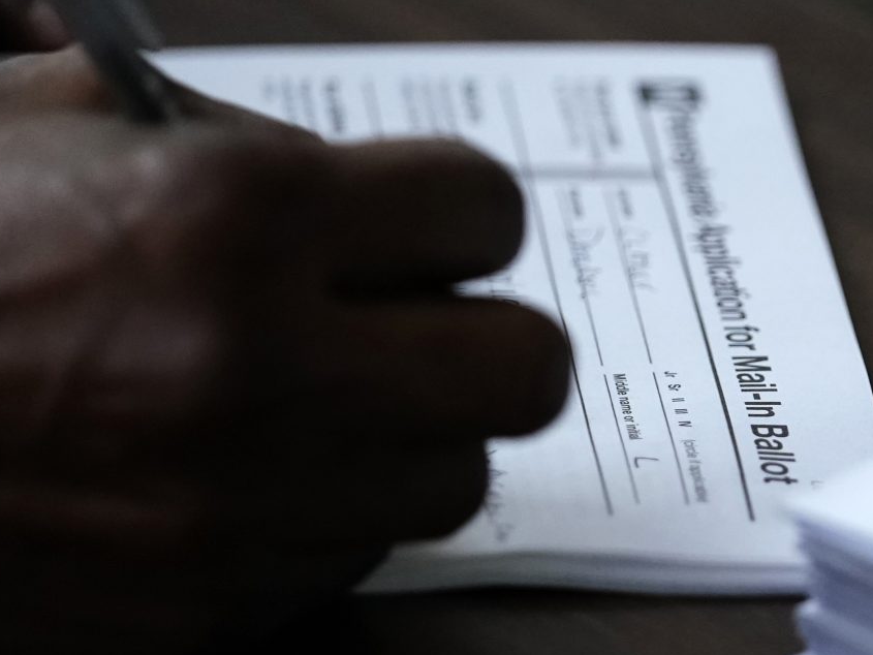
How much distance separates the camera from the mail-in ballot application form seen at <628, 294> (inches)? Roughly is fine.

32

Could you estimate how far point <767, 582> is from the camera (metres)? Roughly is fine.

0.70

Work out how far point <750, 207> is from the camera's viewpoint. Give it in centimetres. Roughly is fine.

86

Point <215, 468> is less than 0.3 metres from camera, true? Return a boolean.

False

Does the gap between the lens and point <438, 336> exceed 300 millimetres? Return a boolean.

True

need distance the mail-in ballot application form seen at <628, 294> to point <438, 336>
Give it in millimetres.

165

